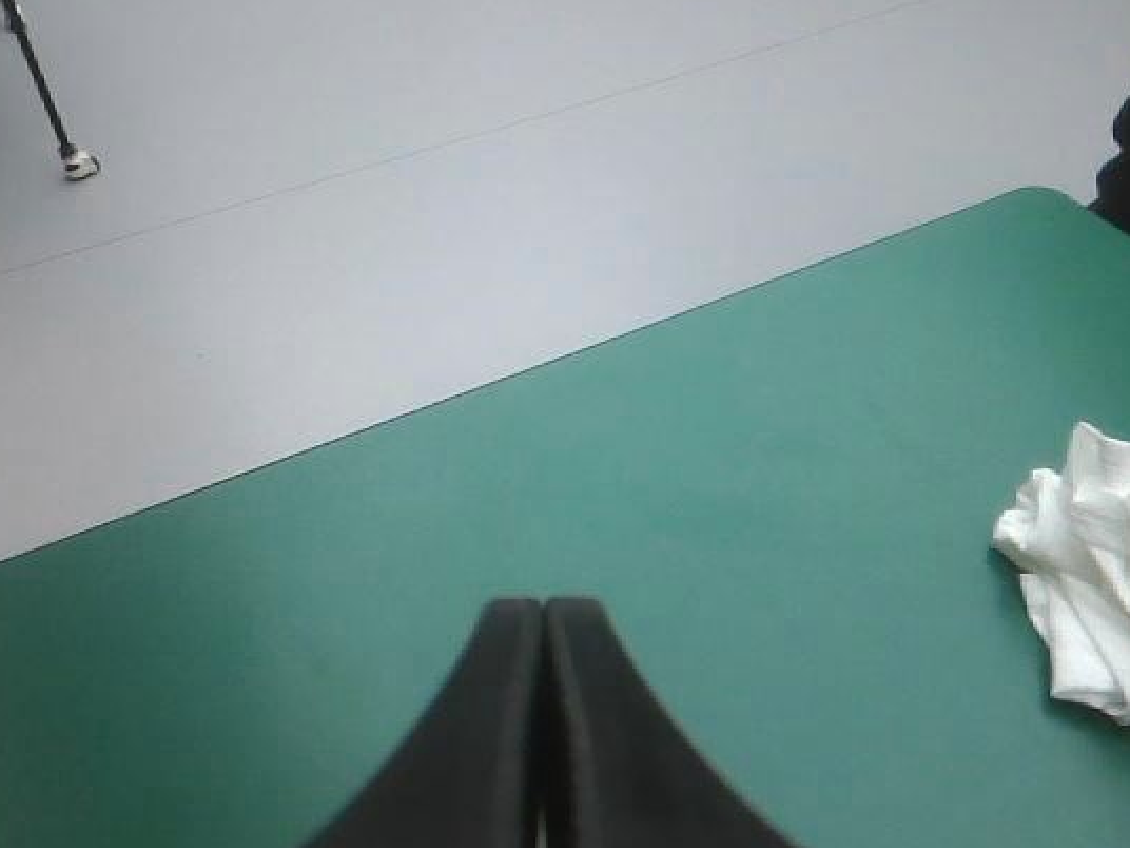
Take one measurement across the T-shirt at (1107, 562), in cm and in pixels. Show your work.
Real span: about 17.2 cm
Opposite edges: (1107, 437), (1107, 716)
Span in the image = 716 - 437 = 279 px
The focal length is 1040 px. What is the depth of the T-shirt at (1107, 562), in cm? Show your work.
Distance = focal length * real span / span in the image = 1040 * 17.2 / 279 = 64.1 cm
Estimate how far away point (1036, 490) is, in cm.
68.5
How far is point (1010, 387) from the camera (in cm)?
78.5
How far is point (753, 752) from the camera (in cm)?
58.9
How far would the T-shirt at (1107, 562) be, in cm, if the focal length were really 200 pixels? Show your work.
Distance = focal length * real span / span in the image = 200 * 17.2 / 279 = 12.3 cm
